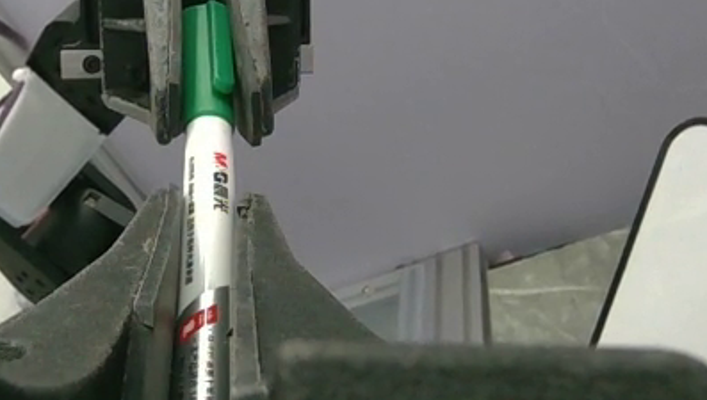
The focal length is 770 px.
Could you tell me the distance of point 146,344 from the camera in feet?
0.285

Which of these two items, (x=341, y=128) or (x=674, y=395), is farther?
(x=341, y=128)

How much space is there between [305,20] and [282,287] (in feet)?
0.511

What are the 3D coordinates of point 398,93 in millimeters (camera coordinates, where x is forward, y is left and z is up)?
(740, -40, 102)

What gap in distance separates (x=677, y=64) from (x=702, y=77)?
0.080 ft

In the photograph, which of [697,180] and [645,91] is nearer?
[697,180]

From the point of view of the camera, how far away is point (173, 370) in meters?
0.106

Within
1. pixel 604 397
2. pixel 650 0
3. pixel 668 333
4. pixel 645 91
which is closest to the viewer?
pixel 604 397

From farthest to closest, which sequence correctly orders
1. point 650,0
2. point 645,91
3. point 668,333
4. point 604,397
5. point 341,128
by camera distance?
1. point 341,128
2. point 645,91
3. point 650,0
4. point 668,333
5. point 604,397

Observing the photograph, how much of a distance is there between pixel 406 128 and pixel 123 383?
0.701m

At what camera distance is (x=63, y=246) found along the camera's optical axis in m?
0.532

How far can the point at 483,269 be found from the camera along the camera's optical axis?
820 millimetres

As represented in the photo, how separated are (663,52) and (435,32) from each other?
0.191 metres

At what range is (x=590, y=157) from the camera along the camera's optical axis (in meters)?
0.765

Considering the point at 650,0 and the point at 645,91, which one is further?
the point at 645,91

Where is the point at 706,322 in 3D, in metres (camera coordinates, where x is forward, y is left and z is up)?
(0.501, -0.205, -0.070)

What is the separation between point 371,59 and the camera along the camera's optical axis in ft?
2.362

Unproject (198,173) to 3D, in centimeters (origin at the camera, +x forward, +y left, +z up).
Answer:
(14.2, 2.9, 0.5)

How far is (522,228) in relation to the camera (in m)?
0.825

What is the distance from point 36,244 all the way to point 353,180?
0.365 metres

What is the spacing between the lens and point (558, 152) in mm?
765

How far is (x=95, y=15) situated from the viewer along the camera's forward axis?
0.773ft
